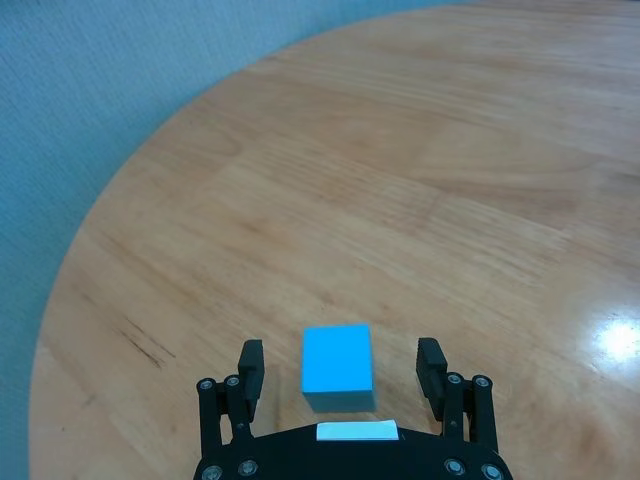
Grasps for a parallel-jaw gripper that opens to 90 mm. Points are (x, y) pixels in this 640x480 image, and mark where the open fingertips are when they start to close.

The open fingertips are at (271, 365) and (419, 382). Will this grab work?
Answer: Yes

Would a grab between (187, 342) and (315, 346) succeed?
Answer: No

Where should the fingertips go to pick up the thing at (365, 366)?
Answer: [[289, 378], [397, 373]]

